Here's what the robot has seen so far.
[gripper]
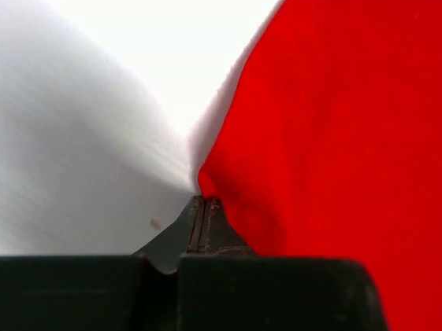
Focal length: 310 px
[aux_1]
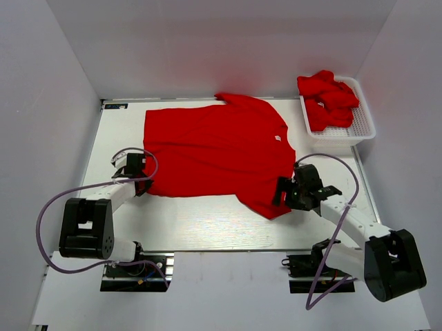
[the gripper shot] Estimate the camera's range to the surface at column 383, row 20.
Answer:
Approximately 14.4 centimetres.
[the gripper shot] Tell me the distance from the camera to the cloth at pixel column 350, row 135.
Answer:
Approximately 15.6 centimetres.
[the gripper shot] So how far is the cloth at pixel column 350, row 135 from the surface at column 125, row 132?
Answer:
Approximately 10.9 centimetres.
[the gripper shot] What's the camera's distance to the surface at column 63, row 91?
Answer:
Approximately 12.5 centimetres.
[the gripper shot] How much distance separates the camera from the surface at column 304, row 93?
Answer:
Approximately 14.5 centimetres.
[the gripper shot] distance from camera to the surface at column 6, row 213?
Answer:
Approximately 13.2 centimetres.
